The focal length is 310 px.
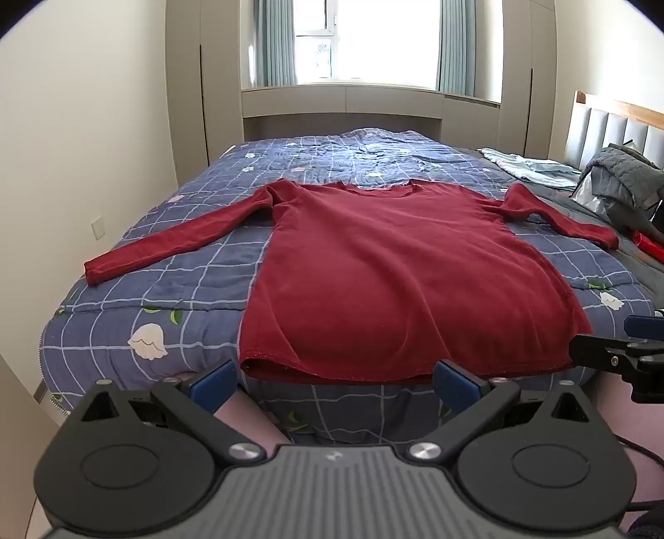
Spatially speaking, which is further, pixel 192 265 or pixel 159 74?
pixel 159 74

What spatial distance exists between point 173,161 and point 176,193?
1510 millimetres

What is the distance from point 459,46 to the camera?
5.921 ft

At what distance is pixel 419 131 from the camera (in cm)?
194.8

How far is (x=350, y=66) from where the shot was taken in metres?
2.055

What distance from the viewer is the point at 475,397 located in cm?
9.2

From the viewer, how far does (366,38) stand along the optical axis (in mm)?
1910

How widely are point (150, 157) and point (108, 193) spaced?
487mm

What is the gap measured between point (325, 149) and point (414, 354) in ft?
3.559

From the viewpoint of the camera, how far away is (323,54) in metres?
2.016

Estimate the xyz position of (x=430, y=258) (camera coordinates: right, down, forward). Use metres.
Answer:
(0.114, -0.034, 0.355)

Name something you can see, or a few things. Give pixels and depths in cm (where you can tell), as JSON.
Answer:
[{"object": "blue checked quilt", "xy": [166, 290], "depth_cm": 33.4}, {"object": "grey jacket", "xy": [623, 178]}]

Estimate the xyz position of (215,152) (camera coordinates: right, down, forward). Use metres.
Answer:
(-0.831, -0.932, 1.878)

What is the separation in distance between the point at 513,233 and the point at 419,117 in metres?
1.841

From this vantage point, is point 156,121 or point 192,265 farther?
point 156,121

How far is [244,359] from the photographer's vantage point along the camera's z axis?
0.244m

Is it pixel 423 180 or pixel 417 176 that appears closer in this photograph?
pixel 423 180

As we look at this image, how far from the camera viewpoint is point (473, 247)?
1.246 feet
